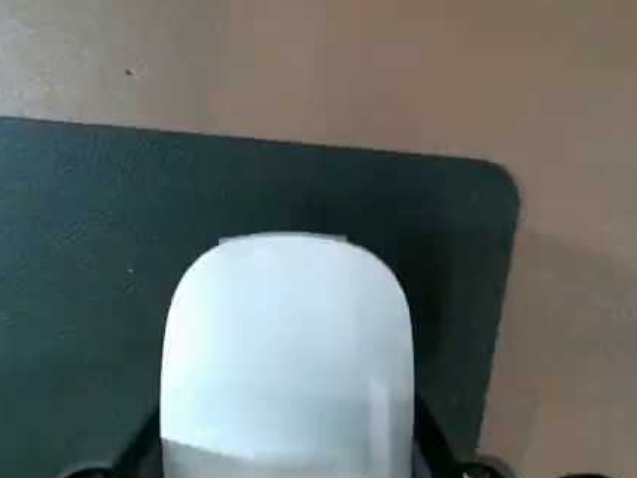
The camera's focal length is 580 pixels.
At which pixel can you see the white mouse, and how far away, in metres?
(286, 387), 0.133 m
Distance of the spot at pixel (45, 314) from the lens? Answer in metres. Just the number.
0.175
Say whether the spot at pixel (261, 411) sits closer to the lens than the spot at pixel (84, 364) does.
Yes
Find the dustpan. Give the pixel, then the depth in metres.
Not in the image
